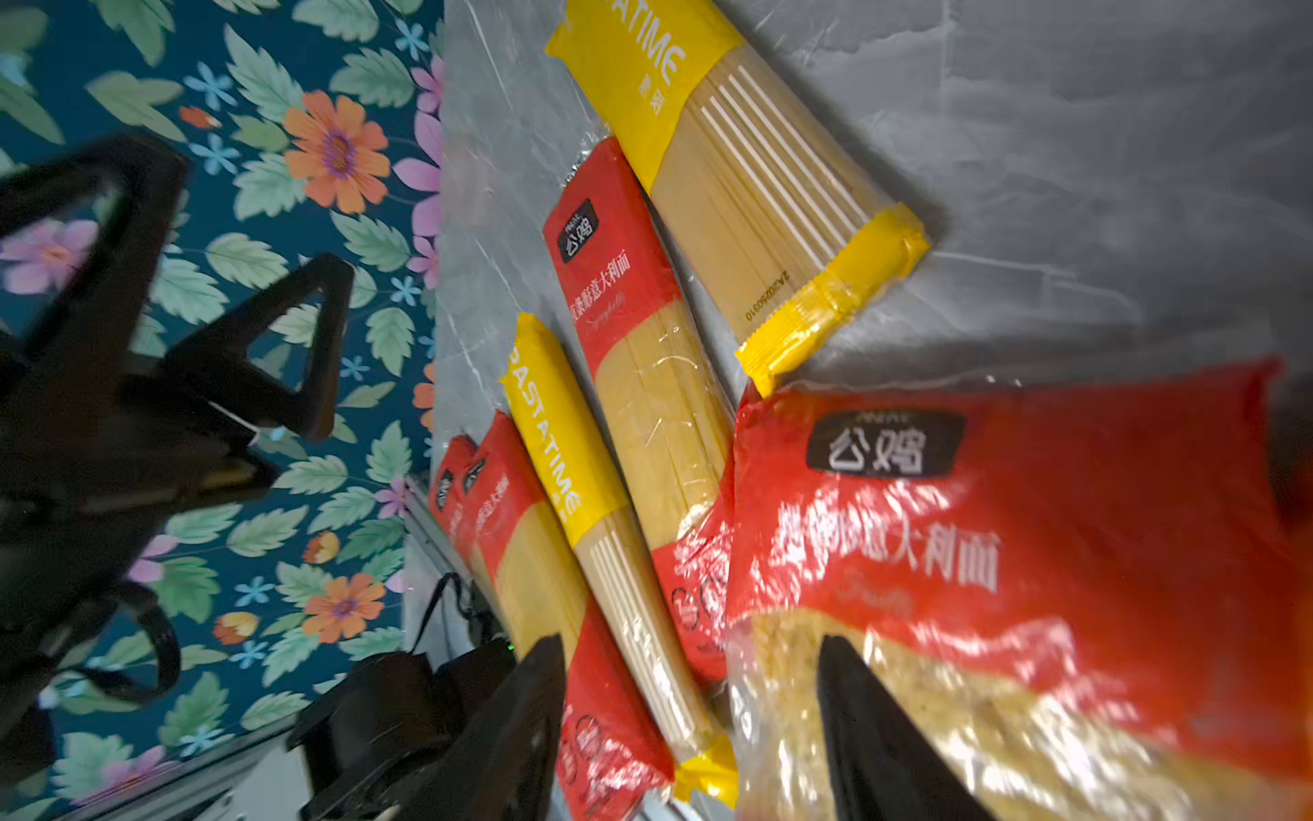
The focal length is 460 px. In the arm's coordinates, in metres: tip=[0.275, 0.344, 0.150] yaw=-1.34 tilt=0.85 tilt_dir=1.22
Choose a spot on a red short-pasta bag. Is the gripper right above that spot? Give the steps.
Red short-pasta bag: at (996, 498)
Going straight down, the gripper lands at: (845, 556)
Error right in the picture: about 0.041 m
Error up in the picture: about 0.025 m
Picture right, in the arm's axes = (cos(yaw), sin(yaw)) = (cos(-1.34), sin(-1.34)) = (0.229, -0.973)
Picture up, in the arm's axes = (-sin(yaw), cos(yaw)) = (0.973, 0.229)
Move = error right * picture right + error up * picture up = 0.041 * (0.229, -0.973) + 0.025 * (0.973, 0.229) = (0.034, -0.034) m
New position = tip + move = (0.275, 0.344) + (0.034, -0.034) = (0.309, 0.310) m
Distance to move = sqrt(0.034^2 + (-0.034)^2) = 0.048 m
Lined up (within 0.02 m)? 0.048 >= 0.02, so no
